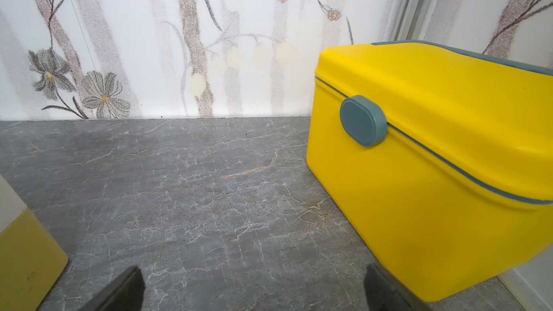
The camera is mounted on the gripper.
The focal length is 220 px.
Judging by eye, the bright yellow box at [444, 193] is 152 mm from the camera.
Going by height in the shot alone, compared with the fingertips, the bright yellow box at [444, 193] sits higher.
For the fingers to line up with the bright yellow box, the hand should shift 133 mm right.
